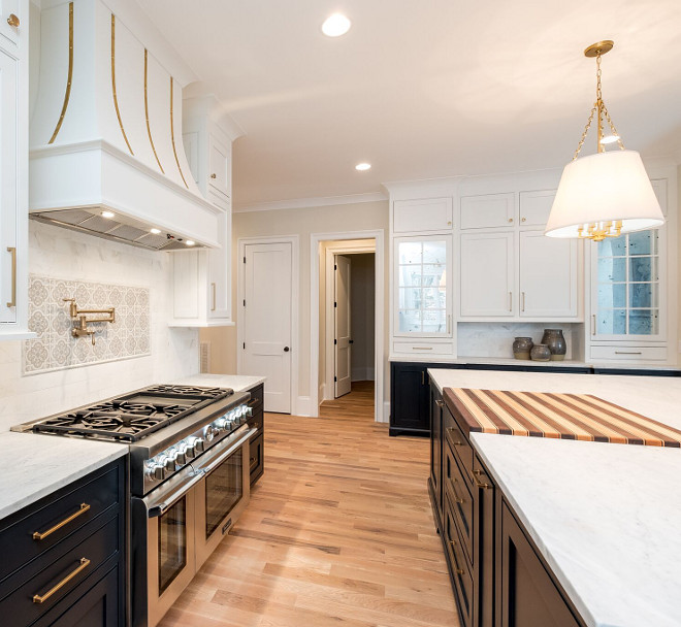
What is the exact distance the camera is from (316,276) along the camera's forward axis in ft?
14.1

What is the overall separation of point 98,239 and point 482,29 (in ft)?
7.28

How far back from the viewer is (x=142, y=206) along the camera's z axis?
1521 mm

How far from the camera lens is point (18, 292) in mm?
1161

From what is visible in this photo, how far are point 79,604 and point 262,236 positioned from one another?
12.7 ft

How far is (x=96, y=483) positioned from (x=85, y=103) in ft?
4.70

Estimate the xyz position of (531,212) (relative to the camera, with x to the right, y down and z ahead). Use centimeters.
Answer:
(192, -101, 350)

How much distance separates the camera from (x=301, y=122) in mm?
2520

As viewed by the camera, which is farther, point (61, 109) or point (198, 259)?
point (198, 259)

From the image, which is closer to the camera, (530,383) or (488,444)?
(488,444)

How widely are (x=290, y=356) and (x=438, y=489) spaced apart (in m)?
2.64

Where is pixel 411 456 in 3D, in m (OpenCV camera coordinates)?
(0.65, 1.31, 3.20)

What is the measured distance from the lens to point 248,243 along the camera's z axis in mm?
4520

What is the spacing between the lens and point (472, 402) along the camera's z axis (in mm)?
1560

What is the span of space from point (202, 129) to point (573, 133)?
9.01 ft

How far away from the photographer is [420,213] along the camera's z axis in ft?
12.3

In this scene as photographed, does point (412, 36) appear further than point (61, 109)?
Yes

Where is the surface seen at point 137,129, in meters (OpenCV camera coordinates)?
(-0.93, -0.84, 1.60)

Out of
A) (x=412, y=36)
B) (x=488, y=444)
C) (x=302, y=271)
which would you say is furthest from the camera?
(x=302, y=271)

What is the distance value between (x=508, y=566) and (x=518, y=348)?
3136 millimetres

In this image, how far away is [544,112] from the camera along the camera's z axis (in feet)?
7.96

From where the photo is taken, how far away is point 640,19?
1629 millimetres

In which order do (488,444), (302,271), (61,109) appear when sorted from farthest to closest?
(302,271) → (61,109) → (488,444)
